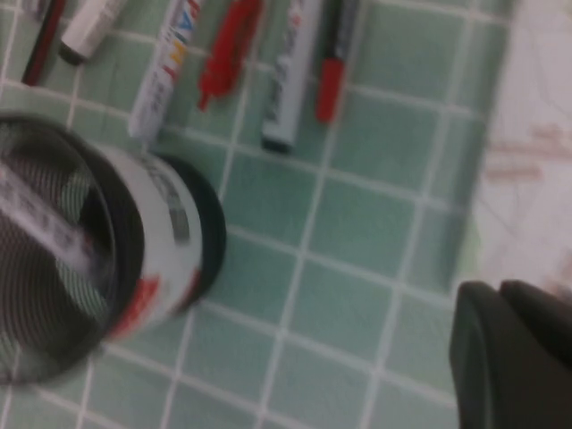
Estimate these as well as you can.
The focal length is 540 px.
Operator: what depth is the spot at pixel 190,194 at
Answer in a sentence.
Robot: The distance between the lens and the spot at pixel 190,194 is 10.0 inches.
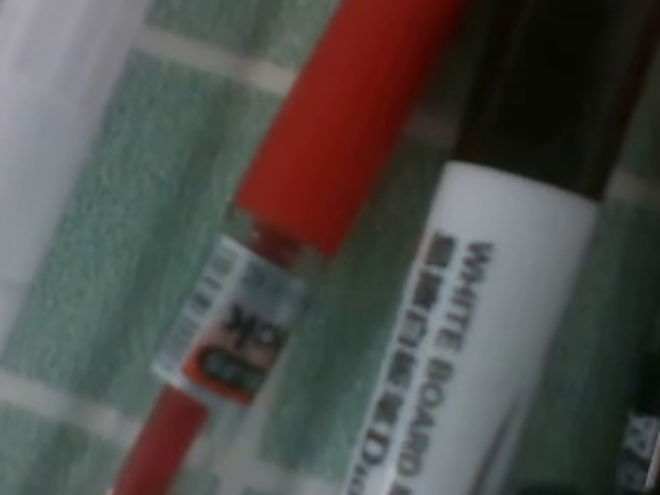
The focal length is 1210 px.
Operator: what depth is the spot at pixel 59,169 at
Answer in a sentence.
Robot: The distance between the lens and the spot at pixel 59,169 is 5.0 inches.
